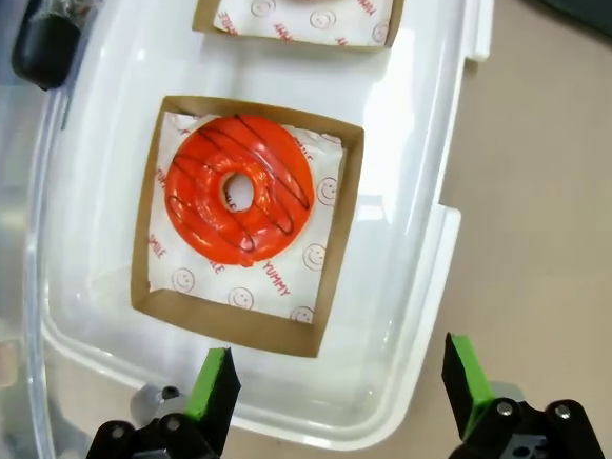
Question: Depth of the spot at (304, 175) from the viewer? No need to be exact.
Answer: 9 inches

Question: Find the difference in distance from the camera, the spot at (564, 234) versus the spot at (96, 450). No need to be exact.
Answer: 6 inches

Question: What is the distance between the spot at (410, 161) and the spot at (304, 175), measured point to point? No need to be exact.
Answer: 3 inches

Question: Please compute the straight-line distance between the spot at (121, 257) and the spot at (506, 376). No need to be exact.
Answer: 12 inches

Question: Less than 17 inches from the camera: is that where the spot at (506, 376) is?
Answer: yep

